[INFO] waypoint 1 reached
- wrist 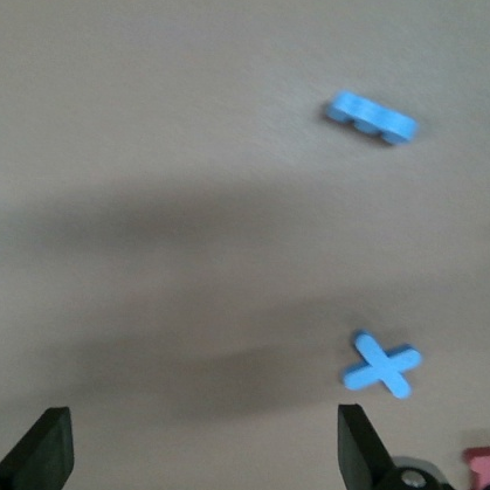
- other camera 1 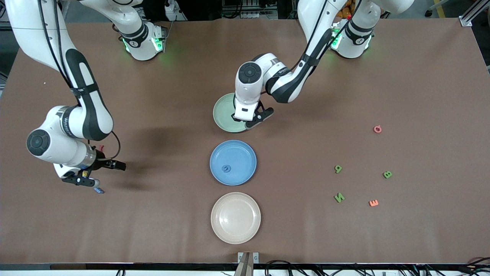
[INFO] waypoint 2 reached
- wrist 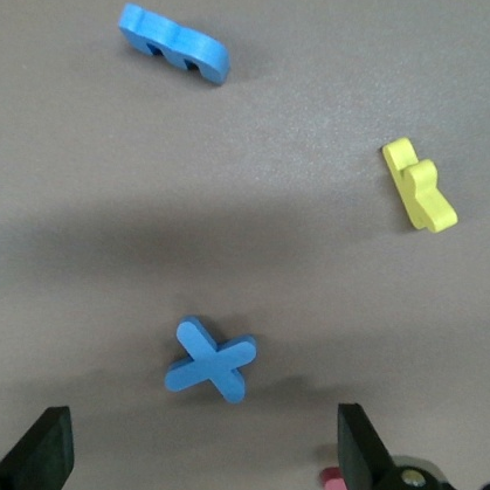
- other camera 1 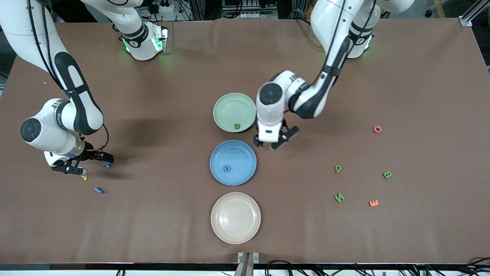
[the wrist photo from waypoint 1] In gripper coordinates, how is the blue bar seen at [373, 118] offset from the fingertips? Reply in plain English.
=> 6.7 centimetres right, 10.9 centimetres up and 3.2 centimetres forward from the fingertips.
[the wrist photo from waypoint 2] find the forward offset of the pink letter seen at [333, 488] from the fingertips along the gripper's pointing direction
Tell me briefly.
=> 1.1 centimetres ahead.
